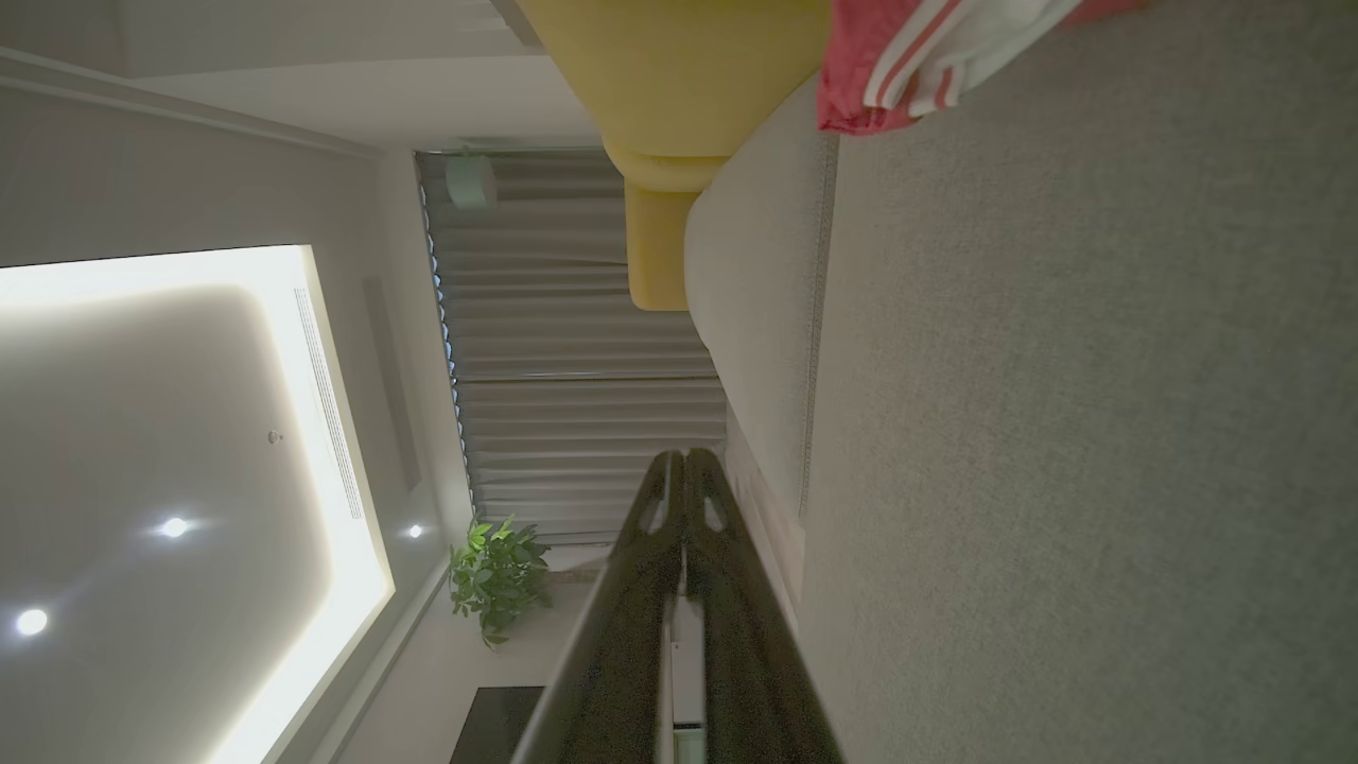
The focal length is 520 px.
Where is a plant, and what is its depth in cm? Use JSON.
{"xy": [497, 566], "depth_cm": 337.8}
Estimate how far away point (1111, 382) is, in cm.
13.9
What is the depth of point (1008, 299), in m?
0.18
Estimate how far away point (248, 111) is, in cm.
207.0
